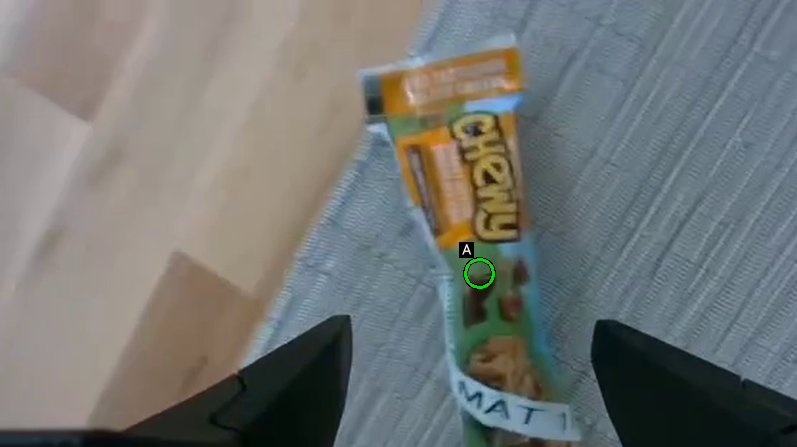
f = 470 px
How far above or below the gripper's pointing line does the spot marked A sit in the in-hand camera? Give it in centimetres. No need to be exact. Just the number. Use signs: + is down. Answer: -1
